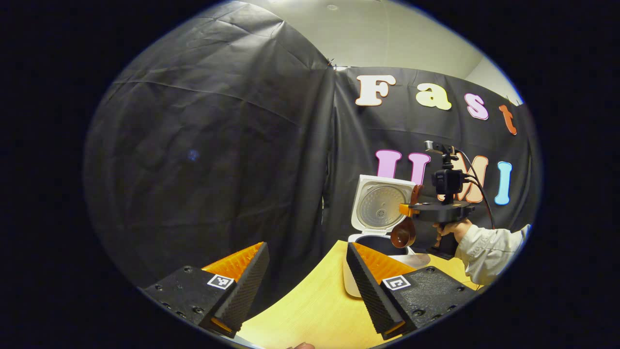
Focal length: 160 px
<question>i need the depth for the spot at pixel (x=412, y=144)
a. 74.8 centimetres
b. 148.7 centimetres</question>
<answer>a</answer>
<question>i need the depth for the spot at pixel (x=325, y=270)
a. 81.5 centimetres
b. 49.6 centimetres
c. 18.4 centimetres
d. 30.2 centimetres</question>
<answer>b</answer>
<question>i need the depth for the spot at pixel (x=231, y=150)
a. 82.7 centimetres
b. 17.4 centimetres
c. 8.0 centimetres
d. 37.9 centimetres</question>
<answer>d</answer>
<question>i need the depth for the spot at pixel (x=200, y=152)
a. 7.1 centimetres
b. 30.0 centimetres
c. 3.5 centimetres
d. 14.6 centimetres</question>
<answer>b</answer>
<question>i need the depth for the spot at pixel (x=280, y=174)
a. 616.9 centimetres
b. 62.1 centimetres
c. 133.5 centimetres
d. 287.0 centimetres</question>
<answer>b</answer>
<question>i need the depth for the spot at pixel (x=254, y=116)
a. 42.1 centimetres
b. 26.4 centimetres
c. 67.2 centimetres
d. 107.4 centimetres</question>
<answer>a</answer>
